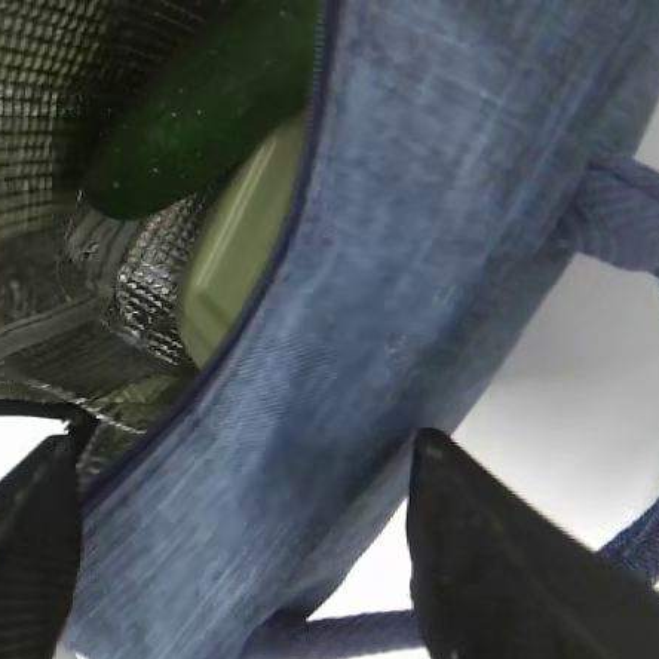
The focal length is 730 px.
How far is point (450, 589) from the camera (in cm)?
9.7
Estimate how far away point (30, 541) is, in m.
0.095
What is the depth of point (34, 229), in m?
0.261
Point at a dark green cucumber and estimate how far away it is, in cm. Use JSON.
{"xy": [199, 104], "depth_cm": 23.1}
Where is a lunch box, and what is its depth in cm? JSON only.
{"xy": [242, 245], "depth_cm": 25.6}
